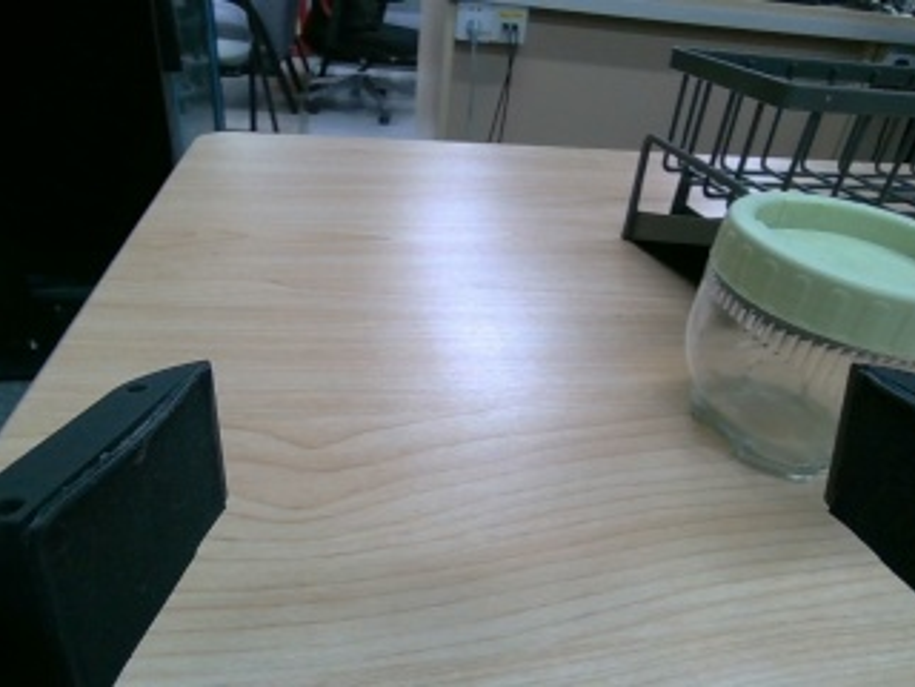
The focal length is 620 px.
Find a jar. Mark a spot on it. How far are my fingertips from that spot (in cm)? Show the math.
Where the fingertips would meet: pixel (519, 384), depth ≈ 11.4 cm
Jar: pixel (839, 287), depth ≈ 16.0 cm
Ahead = object depth - fingertip depth = 16.0 - 11.4 = 4.6 cm
Right of the fingertips ≈ 8.7 cm
Down from the fingertips ≈ -2.2 cm
Straight-line distance = sqrt(ahead^2 + right^2 + down^2) = sqrt(4.6^2 + 8.7^2 + (-2.2)^2) = 10.1 cm
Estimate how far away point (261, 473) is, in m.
0.184
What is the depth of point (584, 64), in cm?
157.6
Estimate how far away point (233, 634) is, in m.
0.142
